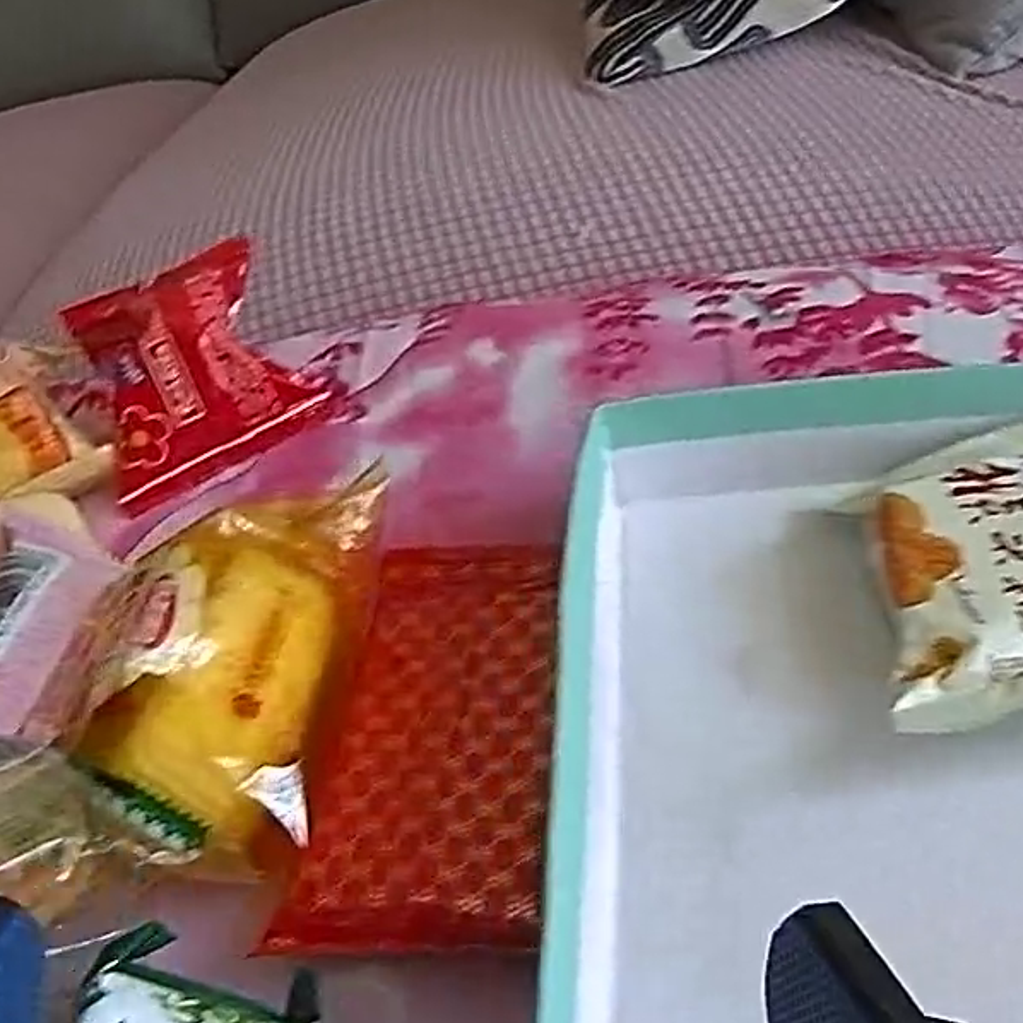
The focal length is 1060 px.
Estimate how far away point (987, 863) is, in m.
0.173
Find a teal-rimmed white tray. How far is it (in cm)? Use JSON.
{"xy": [558, 898], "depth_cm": 17.0}
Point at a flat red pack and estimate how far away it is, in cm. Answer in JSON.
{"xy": [438, 763], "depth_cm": 21.7}
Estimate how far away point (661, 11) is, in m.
0.424
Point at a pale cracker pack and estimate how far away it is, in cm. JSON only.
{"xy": [1003, 599], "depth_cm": 19.1}
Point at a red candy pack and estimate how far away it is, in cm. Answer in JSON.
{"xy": [189, 389], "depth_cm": 31.9}
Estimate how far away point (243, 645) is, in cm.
22.1
